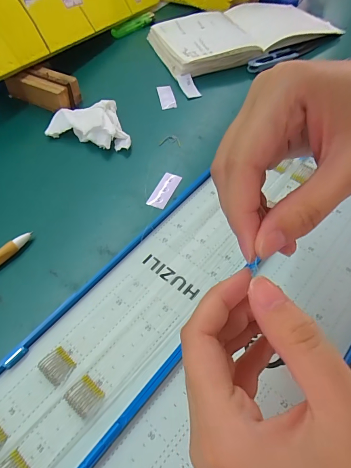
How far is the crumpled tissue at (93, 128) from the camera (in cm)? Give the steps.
Endpoints: (47, 127), (131, 146)
Physical size ≈ 9.8 cm
Apparent size = √((131 − 47)² + (146 − 127)²) = 86 px
Focal length ≈ 320 px
Distance = focal length × physical size ÷ apparent size = 320 × 9.8 ÷ 86 = 36.5 cm
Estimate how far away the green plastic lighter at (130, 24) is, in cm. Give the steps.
Endpoints: (111, 35), (154, 15)
Physical size ≈ 7.4 cm
Apparent size = √((154 − 111)² + (35 − 15)²) = 47 px
Distance = focal length × physical size ÷ apparent size = 320 × 7.4 ÷ 47 = 50.4 cm
